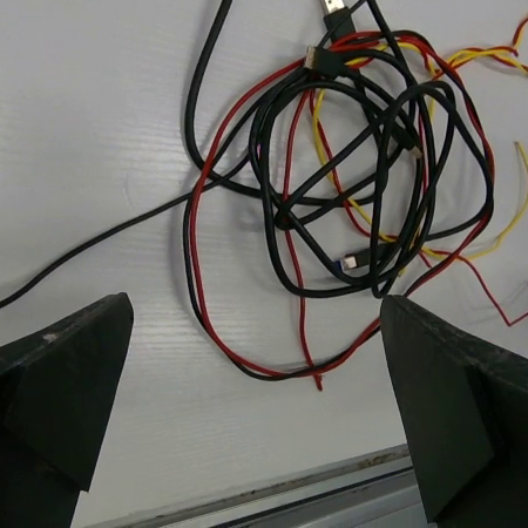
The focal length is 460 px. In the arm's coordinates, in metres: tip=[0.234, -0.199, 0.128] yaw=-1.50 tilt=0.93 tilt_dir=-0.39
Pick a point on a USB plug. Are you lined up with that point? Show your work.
USB plug: at (332, 0)
Spot straight below the gripper: (149, 266)
Error right in the image ≈ 0.117 m
Error up in the image ≈ 0.162 m
Image right, in the arm's axes = (cos(yaw), sin(yaw)) = (cos(-1.50), sin(-1.50)) = (0.071, -0.997)
Image up, in the arm's axes = (-sin(yaw), cos(yaw)) = (0.997, 0.071)
Move = error right × image right + error up × image up = 0.117 × (0.071, -0.997) + 0.162 × (0.997, 0.071) = (0.170, -0.105) m
Goal = tip + move = (0.234, -0.199) + (0.170, -0.105) = (0.404, -0.304) m
Length of the move = √(0.170² + (-0.105)²) = 0.200 m
Lined up (within 0.02 m)? 0.200 ≥ 0.02, so no
